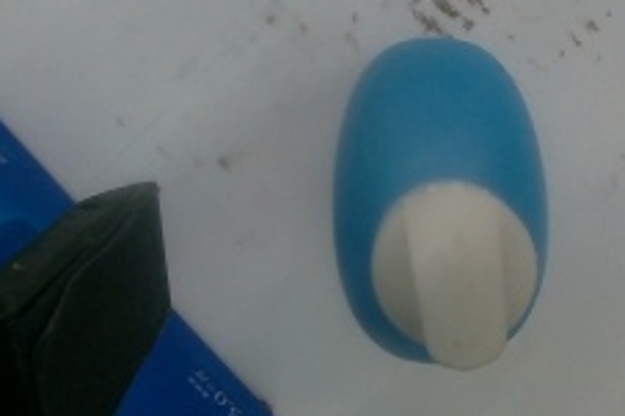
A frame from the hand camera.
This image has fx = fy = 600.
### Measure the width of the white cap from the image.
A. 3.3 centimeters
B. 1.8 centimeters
A.

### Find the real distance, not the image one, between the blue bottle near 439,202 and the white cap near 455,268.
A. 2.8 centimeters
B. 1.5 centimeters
B.

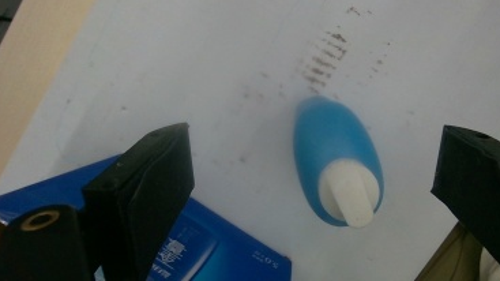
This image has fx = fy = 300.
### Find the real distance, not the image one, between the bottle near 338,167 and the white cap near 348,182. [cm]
1.1 centimeters

